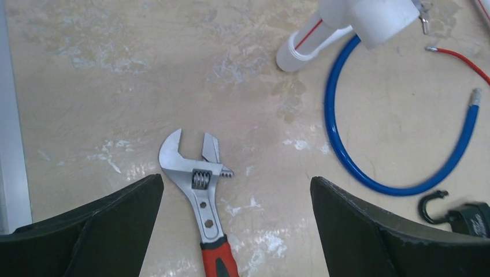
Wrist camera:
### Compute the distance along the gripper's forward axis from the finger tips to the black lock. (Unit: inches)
roughly 2.5 inches

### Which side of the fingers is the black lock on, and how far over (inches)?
right: 12.1 inches

